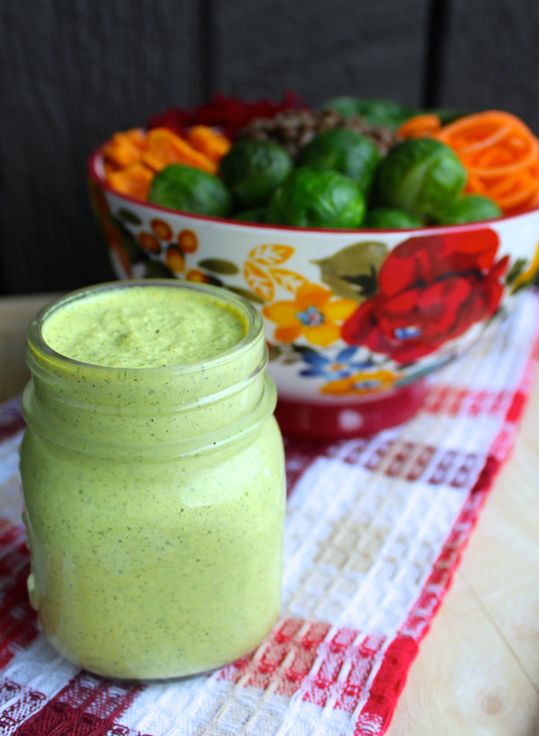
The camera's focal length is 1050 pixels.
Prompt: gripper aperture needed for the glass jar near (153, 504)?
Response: ~7.7 cm.

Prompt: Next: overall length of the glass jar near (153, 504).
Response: ~11.8 cm.

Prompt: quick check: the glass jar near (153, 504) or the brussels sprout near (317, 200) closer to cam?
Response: The glass jar.

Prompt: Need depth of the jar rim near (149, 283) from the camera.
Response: ~35.0 cm.

